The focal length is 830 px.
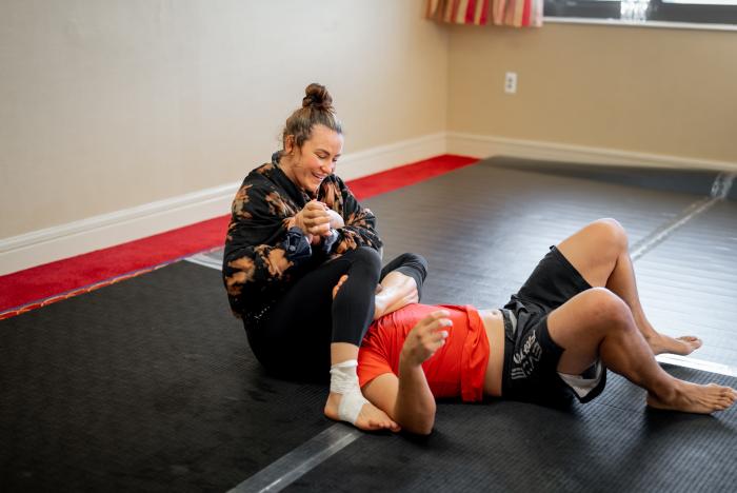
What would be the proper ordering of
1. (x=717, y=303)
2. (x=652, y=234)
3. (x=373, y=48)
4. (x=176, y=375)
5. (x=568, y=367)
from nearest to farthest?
1. (x=568, y=367)
2. (x=176, y=375)
3. (x=717, y=303)
4. (x=652, y=234)
5. (x=373, y=48)

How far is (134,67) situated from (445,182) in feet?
5.56

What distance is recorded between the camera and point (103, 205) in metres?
3.21

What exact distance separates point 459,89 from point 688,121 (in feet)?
4.43

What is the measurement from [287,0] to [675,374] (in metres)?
2.53

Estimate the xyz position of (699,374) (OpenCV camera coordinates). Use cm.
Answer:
(82, 32, 206)

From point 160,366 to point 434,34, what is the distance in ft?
10.7

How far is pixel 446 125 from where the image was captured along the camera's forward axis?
5109mm

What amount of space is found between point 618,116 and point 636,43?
390 millimetres

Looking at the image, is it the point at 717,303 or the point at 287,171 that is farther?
the point at 717,303

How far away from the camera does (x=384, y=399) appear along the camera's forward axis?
1.77 meters

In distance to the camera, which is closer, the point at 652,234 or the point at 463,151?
the point at 652,234

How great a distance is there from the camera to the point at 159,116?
3332 millimetres

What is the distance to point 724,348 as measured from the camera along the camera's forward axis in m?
2.23

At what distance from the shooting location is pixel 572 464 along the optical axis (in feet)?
5.41

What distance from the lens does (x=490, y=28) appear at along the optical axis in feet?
15.7

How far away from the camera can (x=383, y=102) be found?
457 cm

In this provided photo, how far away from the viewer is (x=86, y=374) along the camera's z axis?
6.78 ft

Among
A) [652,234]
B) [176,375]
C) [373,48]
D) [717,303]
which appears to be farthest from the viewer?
[373,48]

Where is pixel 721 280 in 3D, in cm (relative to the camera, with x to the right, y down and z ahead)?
(118, 11, 276)

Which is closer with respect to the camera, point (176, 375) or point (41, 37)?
point (176, 375)

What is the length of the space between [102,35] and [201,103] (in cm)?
56

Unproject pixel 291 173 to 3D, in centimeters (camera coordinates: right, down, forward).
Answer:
(-19, -18, 199)
